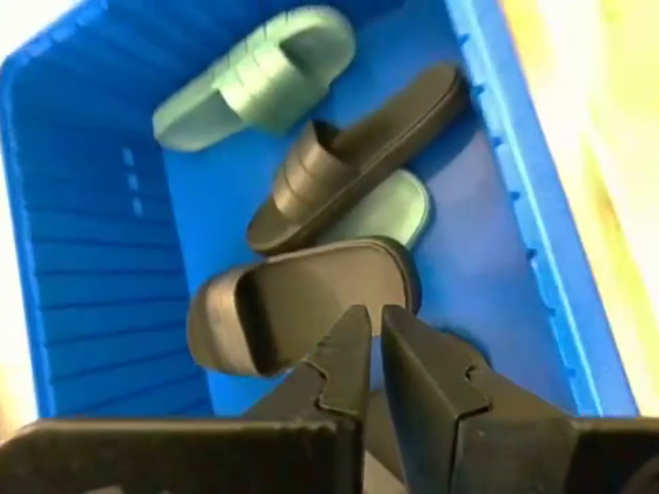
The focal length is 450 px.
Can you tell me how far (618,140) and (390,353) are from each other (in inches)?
15.43

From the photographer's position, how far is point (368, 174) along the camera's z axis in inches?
15.99

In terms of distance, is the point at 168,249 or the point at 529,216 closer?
the point at 529,216

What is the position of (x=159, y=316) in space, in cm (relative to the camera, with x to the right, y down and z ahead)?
(-19.2, 7.9, 50.8)

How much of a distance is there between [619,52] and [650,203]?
0.14 m

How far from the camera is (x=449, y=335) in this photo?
42.7cm

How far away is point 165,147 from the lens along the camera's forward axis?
0.58 metres

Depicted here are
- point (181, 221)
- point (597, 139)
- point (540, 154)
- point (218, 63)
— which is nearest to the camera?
point (540, 154)

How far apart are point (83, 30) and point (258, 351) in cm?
33.9

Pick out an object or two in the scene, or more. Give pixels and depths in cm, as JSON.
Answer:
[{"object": "black slide", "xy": [298, 295], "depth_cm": 44.0}, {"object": "green slide", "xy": [391, 214], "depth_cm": 43.3}]

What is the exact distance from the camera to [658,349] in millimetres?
357

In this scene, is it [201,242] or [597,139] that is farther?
[201,242]

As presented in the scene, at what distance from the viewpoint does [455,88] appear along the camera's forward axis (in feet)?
1.25

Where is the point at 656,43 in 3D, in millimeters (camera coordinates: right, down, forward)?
(280, -174, 369)

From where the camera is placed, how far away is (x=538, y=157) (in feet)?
0.76

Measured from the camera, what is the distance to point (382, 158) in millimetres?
400

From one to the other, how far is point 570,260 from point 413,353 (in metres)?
0.19

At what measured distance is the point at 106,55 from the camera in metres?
0.44
